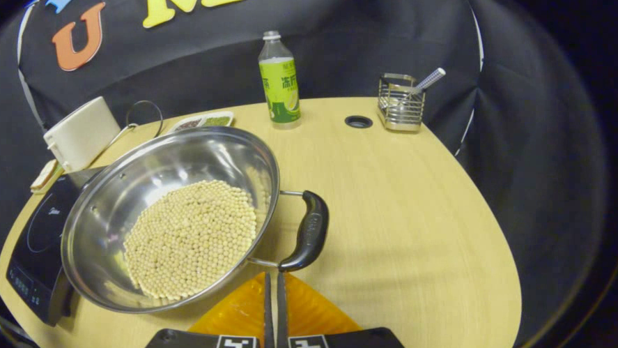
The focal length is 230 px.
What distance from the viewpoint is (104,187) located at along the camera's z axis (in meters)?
0.206

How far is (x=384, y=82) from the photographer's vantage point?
0.381 meters

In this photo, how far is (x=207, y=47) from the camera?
0.516 meters

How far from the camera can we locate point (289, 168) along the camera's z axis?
0.325 m

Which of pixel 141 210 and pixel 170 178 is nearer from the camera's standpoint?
pixel 141 210

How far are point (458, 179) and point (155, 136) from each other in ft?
2.098

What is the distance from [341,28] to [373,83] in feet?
0.699

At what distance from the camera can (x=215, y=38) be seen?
504 millimetres

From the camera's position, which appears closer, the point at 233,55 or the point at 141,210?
the point at 141,210

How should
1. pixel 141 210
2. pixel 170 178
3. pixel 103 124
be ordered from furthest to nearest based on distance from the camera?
pixel 103 124 > pixel 170 178 > pixel 141 210

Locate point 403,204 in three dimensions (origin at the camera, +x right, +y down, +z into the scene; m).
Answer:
(0.116, 0.040, 0.255)

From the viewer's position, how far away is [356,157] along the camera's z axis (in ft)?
1.105

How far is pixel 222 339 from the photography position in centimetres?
5.5

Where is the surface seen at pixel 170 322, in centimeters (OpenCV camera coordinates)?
(-12.1, 15.6, 13.3)

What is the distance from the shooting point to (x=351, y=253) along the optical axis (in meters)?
0.206

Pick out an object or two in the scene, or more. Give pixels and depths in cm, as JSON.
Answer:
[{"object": "pot", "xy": [156, 172], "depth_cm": 26.1}, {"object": "table", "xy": [414, 211], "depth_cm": 24.5}]

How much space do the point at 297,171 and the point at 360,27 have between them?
1.776 ft

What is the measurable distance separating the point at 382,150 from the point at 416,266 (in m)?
0.214
